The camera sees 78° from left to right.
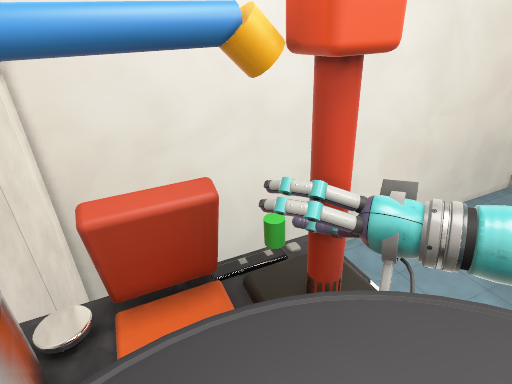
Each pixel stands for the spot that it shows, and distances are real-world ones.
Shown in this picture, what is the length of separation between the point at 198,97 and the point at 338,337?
1.27m

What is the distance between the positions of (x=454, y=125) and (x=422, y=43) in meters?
0.65

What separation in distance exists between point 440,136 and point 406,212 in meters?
2.10

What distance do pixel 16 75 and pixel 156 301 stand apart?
102.8cm

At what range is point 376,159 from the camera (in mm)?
1881

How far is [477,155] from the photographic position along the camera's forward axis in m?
2.27

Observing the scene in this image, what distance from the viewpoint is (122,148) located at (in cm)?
127.6

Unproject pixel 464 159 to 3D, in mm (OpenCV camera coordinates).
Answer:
(1468, -229, 2232)

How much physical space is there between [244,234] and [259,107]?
670mm

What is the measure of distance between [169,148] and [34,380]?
3.645 ft

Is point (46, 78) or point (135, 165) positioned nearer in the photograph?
point (46, 78)

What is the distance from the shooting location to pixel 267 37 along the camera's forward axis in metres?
0.28

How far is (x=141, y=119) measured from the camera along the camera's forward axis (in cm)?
126.2

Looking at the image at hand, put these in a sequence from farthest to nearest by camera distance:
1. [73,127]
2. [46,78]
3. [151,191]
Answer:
1. [73,127]
2. [46,78]
3. [151,191]

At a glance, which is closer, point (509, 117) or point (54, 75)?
point (54, 75)

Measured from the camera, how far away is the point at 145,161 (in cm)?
133.4

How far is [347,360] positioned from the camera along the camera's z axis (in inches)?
6.50

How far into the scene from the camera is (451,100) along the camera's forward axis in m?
1.94

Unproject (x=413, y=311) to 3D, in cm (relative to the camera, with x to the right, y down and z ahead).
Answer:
(9.5, 7.2, 19.1)

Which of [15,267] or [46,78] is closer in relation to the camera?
[15,267]

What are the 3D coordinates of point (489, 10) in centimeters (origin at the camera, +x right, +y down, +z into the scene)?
(130.7, -101.6, 177.4)

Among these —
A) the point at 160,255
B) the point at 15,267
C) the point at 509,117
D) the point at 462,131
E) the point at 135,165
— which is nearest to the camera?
the point at 160,255

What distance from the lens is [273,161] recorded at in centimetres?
159.3
